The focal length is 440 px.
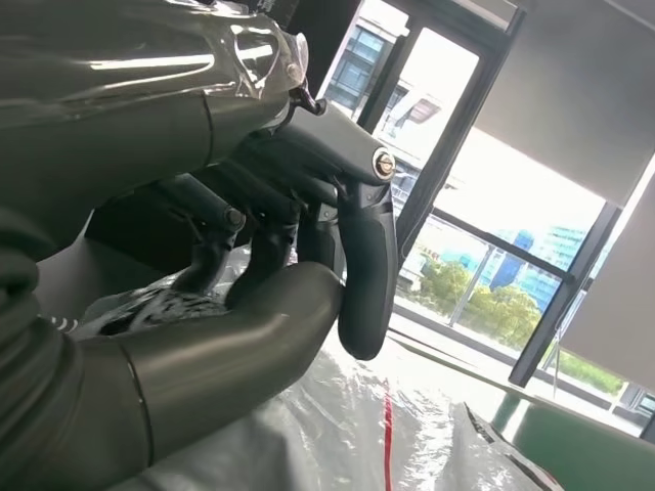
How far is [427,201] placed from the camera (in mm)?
3280

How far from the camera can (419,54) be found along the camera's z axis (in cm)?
323.8

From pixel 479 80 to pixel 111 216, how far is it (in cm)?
323.9

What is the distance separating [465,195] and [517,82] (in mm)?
864

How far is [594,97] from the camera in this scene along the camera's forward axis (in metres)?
2.91

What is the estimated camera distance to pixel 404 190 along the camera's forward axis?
336.1 centimetres

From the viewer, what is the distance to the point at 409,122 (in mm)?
3304

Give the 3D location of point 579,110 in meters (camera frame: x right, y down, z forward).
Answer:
(1.750, -0.933, 2.933)

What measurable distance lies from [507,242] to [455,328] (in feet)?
2.59

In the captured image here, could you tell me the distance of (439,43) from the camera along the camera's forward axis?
3.21 metres

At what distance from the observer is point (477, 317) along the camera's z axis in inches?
135.47

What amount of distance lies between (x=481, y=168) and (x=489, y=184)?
0.14 meters

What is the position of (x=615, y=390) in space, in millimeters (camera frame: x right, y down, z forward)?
(2331, 1173, 3376)

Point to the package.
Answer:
[382, 430]

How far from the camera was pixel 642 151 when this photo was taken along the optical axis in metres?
2.89
